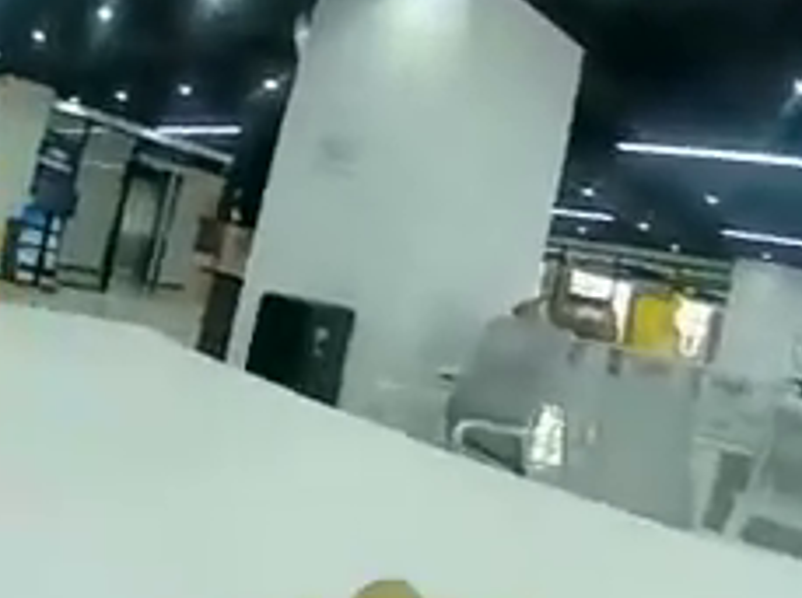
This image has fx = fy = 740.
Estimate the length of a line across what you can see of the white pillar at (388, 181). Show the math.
True size ≈ 141.0 cm
Edges: (278, 154), (547, 221)
Apparent size = √((547 - 278)² + (221 - 154)²) = 277 px
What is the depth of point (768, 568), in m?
0.83
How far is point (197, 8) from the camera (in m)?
4.68
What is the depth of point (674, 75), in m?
4.25
